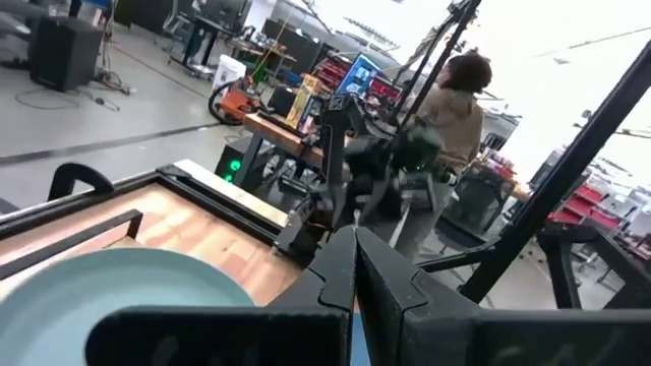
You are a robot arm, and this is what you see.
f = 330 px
**Question:** Is the point at x=28, y=25 at less than 6 ft from the camera? Reply YES or NO.
**Answer:** NO.

**Question:** how far the point at x=38, y=252 from the point at x=90, y=43
(Unit: feet)
**Answer:** 12.9 ft.

**Question:** the depth at the point at x=154, y=207 (feet)?
**Answer:** 2.2 ft.

**Question:** Which object, the point at x=90, y=43 or the point at x=38, y=252, has more distance to the camera?
**Answer:** The point at x=90, y=43.

**Question:** Is the point at x=471, y=220 at a shallower depth than the point at x=200, y=244? Reply YES or NO.
**Answer:** NO.

**Question:** Please estimate how far the point at x=200, y=244 lies from the point at x=28, y=25. (Unit: feet)
**Answer:** 13.1 ft.

**Question:** Tell me the distance from the camera to the point at x=237, y=98. (Unit: feet)
**Answer:** 15.8 ft.

**Question:** How far are the point at x=471, y=220 and the point at x=154, y=207 from each other (feet)?
**Answer:** 11.1 ft.

